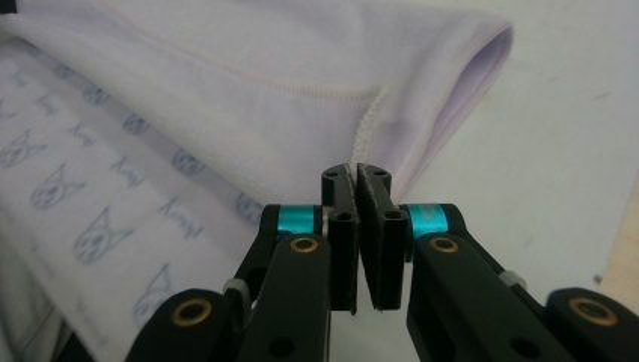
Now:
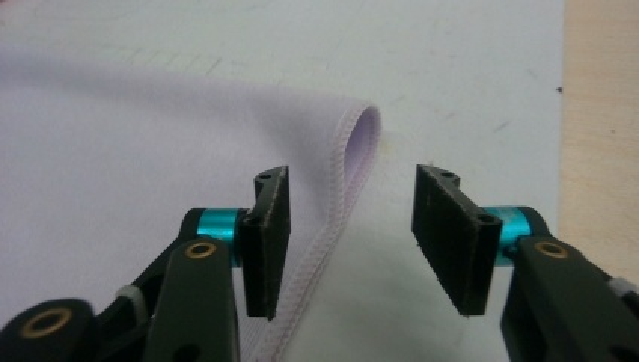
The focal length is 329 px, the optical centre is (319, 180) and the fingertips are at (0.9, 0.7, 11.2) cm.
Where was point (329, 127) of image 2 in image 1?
[441, 57]
